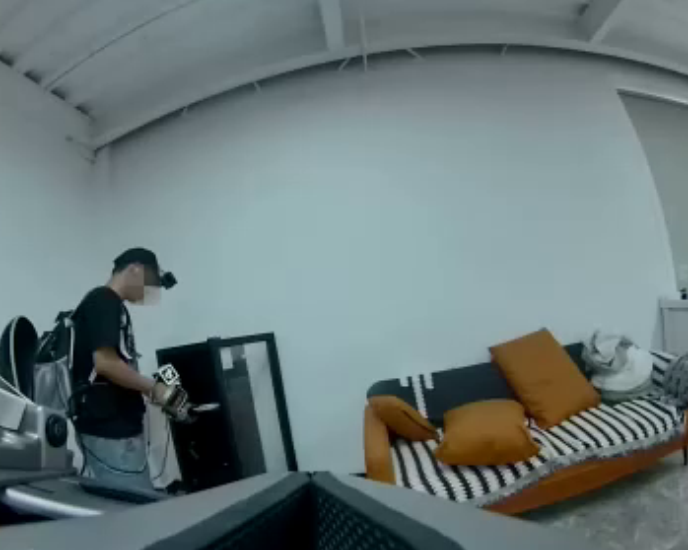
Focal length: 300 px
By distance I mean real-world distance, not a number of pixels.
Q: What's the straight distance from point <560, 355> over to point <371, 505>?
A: 1.77 metres
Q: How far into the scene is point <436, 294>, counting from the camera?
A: 1.67 metres
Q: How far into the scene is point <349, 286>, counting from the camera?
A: 1.69 metres
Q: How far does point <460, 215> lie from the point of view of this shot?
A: 1.73 metres
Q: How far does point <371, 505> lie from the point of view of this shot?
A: 0.07 metres
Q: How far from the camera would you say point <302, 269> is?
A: 1.71 metres
